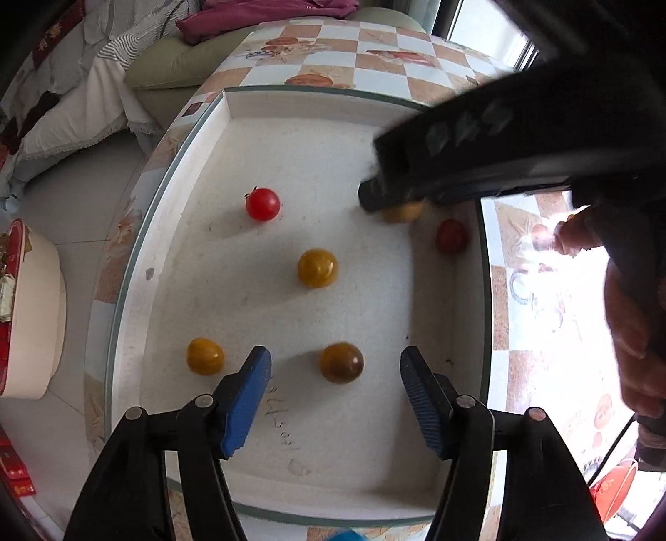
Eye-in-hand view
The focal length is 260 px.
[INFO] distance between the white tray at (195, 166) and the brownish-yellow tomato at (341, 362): 18 cm
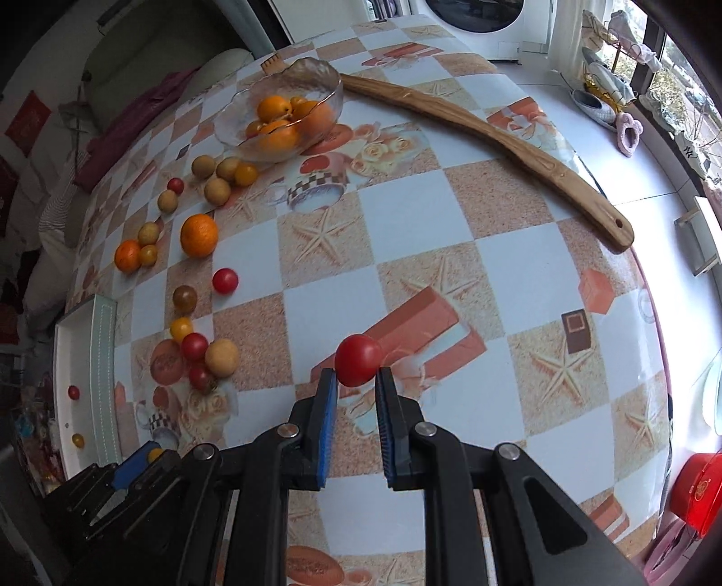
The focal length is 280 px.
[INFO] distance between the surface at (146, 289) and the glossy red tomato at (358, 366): 25 cm
